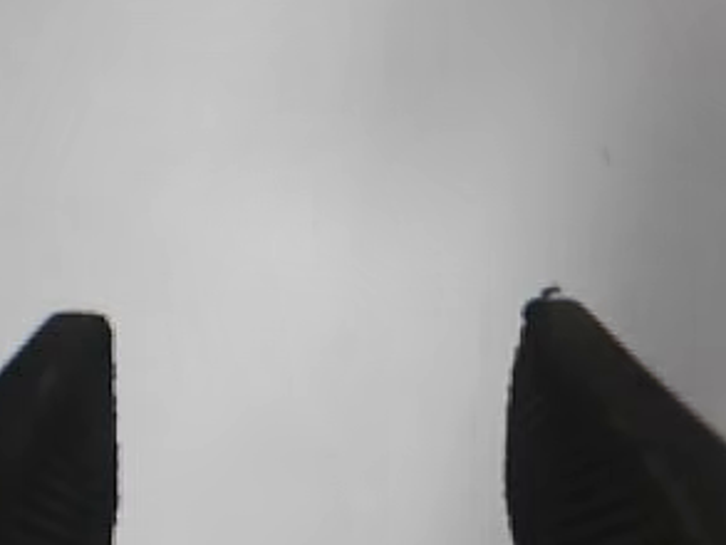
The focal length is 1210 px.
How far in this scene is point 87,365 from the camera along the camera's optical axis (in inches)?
4.17

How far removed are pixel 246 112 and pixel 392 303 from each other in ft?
0.205

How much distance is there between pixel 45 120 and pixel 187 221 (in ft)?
0.149

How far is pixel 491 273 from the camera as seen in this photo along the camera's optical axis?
31.5cm

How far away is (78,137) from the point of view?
314 mm

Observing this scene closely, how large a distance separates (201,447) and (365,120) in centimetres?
10.0

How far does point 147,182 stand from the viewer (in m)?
0.315

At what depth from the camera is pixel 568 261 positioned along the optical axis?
12.31 inches

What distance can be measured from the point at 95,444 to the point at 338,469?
0.226m

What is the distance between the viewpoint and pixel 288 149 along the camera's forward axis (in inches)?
12.21

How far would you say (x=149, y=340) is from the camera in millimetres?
327

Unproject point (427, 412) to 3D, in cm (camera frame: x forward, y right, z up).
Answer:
(32.6, 1.7, -3.7)

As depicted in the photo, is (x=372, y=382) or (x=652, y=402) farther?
(x=372, y=382)

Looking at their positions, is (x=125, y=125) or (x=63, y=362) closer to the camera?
(x=63, y=362)

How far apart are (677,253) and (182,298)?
0.128 meters

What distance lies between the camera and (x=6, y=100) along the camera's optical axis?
1.025 ft

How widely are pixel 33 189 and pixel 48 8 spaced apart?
48mm

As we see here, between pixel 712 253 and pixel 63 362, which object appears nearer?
pixel 63 362

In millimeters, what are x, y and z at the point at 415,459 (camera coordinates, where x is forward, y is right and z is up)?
(330, 14, -49)

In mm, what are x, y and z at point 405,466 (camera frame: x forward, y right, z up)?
(331, 11, -51)

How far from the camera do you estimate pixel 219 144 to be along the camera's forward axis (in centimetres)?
31.1
